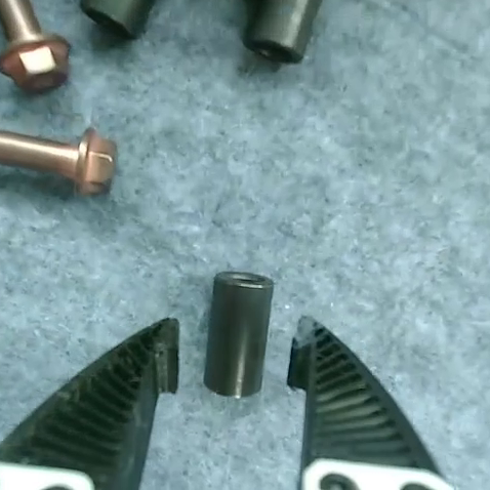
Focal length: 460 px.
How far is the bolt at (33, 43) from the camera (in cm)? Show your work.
Actual size ≈ 1.6 cm
Edge pixels: (7, 45), (67, 42)
Apparent size = √((67 - 7)² + (45 - 42)²) = 60 px
Distance = focal length · actual size / apparent size = 460 · 1.6 / 60 = 12.3 cm
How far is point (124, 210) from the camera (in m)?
0.14
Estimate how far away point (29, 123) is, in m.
0.14
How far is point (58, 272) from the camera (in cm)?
14.7
